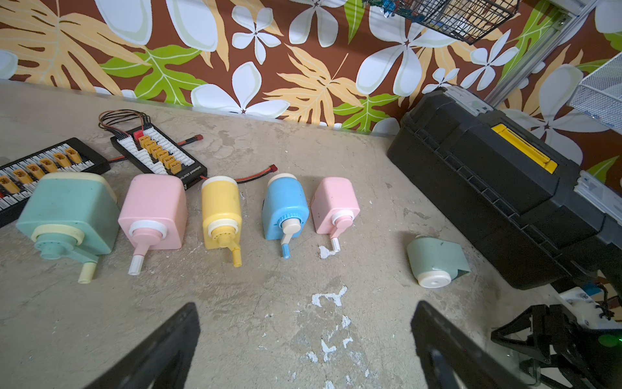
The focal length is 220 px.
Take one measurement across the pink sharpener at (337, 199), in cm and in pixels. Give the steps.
True size: about 9.7 cm
Edge pixels: (321, 233), (348, 180)
Size in pixels = sqrt((348 - 321)^2 + (233 - 180)^2) = 59 px
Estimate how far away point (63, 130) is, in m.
0.356
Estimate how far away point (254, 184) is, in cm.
40.5
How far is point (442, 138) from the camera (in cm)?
46.5
